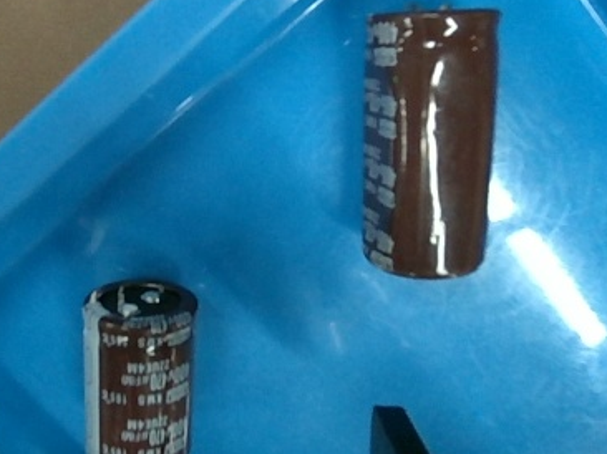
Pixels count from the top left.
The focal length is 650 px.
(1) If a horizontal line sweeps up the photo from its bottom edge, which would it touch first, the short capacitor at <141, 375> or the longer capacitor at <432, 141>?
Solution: The short capacitor.
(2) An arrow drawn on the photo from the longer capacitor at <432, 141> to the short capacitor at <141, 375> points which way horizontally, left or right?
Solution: Left.
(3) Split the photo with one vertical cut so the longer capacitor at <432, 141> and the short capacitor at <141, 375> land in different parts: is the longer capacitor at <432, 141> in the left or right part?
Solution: Right.
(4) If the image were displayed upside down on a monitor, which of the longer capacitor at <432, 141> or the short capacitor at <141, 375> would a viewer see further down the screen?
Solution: The longer capacitor.
